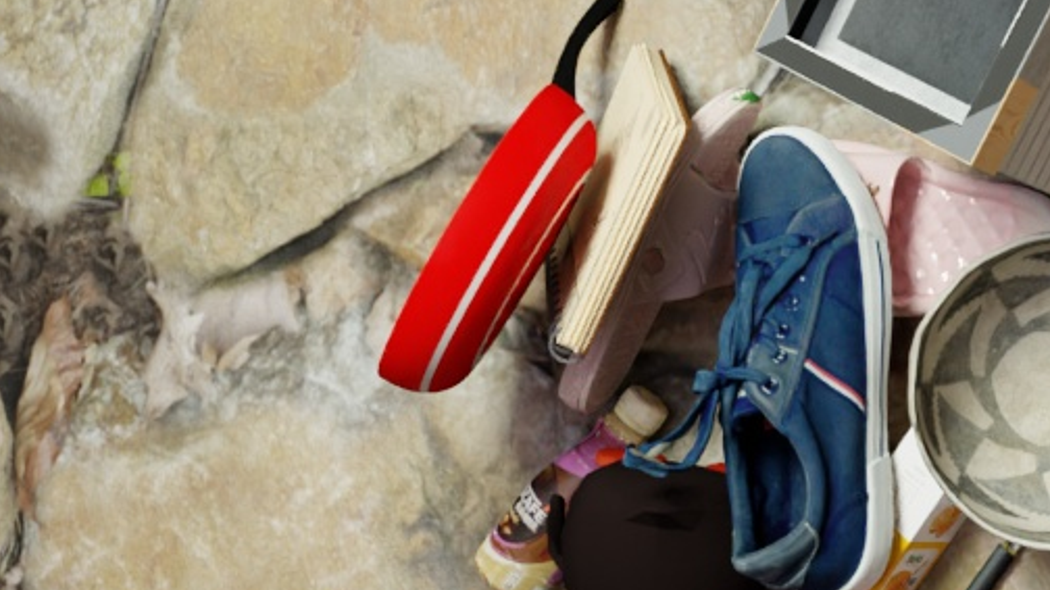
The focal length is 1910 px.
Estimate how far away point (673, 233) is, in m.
1.21
